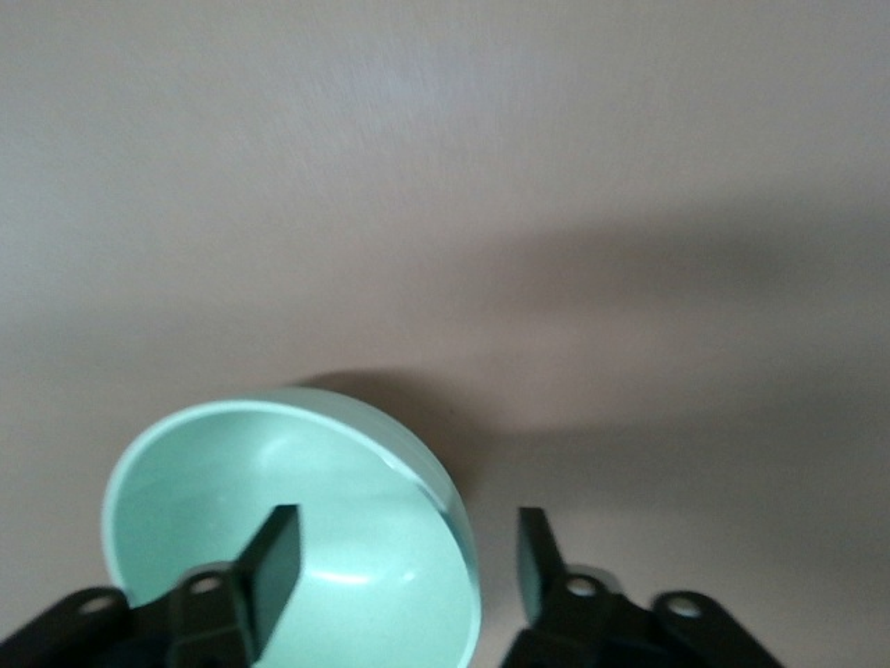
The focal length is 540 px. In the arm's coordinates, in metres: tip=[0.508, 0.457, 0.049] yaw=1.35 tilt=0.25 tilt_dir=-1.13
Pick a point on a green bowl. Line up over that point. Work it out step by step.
Green bowl: pixel (384, 594)
Where the gripper would land: (447, 449)
Error right in the image ≈ -0.023 m
Error up in the image ≈ -0.058 m
Image right, in the arm's axes = (cos(yaw), sin(yaw)) = (cos(1.35), sin(1.35)) = (0.219, 0.976)
Image up, in the arm's axes = (-sin(yaw), cos(yaw)) = (-0.976, 0.219)
Move = error right * image right + error up * image up = -0.023 * (0.219, 0.976) + (-0.058) * (-0.976, 0.219) = (0.052, -0.035) m
Goal = tip + move = (0.508, 0.457) + (0.052, -0.035) = (0.560, 0.422) m
Distance to move = sqrt(0.052^2 + (-0.035)^2) = 0.063 m
Lined up before moving (within 0.02 m)? 0.063 >= 0.02, so no
